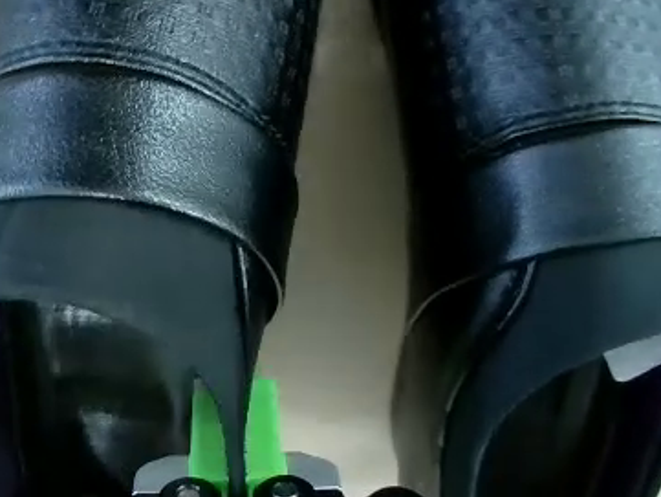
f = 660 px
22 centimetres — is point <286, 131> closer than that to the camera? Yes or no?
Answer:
yes
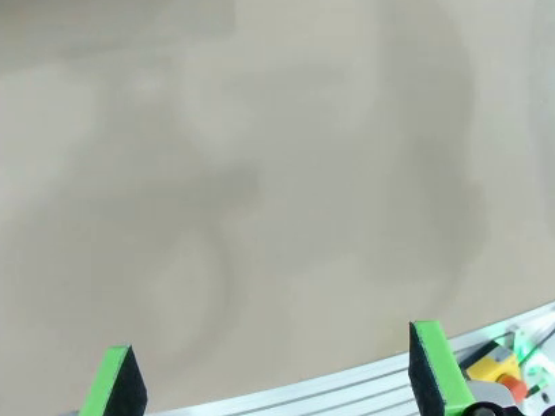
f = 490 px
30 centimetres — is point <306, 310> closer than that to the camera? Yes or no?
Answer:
no
